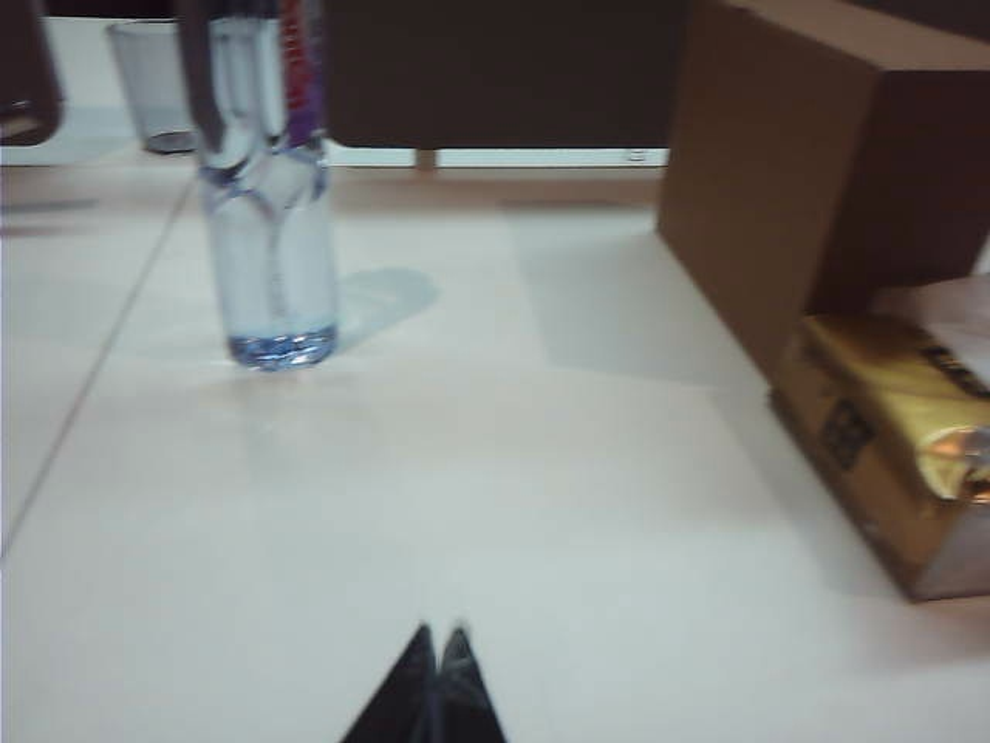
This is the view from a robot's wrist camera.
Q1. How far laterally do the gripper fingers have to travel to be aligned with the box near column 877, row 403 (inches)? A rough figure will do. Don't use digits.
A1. Right seven inches

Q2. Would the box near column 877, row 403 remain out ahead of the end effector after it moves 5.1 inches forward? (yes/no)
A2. Yes

